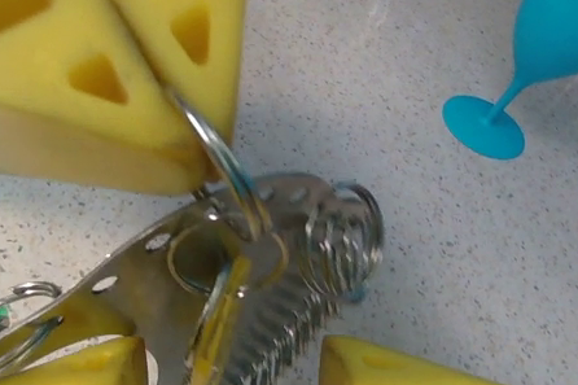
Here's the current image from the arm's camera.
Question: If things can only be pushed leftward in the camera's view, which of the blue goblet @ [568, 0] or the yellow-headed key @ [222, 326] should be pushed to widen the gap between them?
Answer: The yellow-headed key

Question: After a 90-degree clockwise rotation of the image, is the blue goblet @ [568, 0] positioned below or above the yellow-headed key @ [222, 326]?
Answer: Below

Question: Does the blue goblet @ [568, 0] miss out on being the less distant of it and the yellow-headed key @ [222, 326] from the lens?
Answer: Yes

